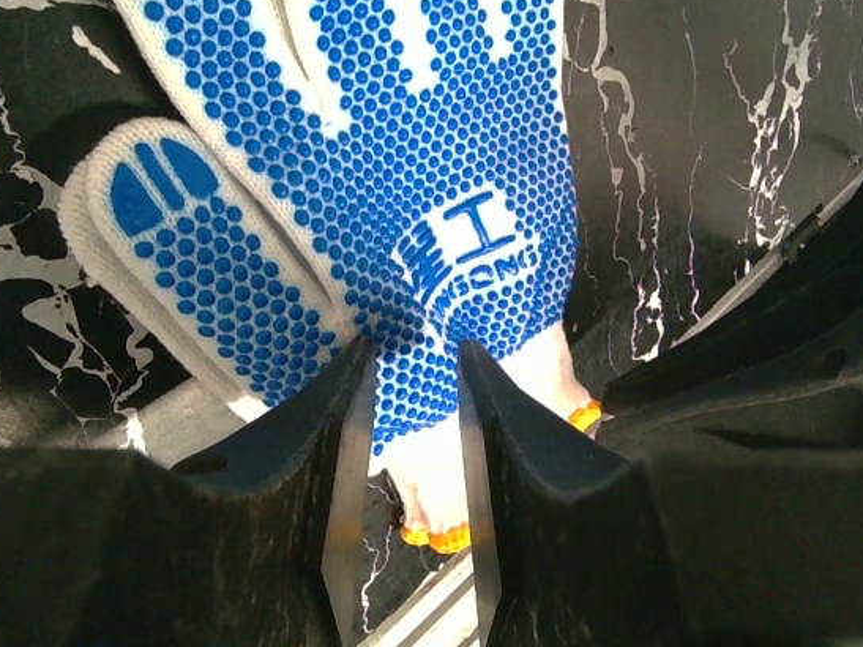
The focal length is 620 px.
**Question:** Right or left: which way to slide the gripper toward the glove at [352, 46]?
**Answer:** left

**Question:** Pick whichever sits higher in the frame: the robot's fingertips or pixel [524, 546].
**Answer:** the robot's fingertips

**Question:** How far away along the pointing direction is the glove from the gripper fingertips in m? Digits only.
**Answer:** 0.05

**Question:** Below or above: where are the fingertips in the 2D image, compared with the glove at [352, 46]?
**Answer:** below

